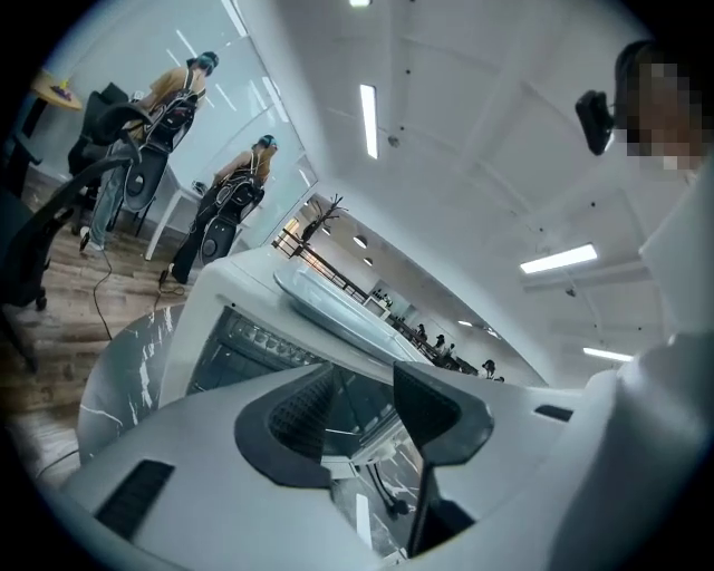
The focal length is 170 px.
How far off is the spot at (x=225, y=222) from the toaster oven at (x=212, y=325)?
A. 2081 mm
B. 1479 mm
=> B
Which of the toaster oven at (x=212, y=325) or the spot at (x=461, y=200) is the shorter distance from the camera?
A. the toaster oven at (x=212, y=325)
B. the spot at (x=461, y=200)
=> A
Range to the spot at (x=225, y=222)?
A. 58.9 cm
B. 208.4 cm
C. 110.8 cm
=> C
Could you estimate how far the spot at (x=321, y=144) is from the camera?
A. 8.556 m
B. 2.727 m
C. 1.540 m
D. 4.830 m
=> B
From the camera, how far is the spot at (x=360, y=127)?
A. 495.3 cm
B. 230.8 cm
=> B
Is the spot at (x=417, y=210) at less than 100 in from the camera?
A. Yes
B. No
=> B
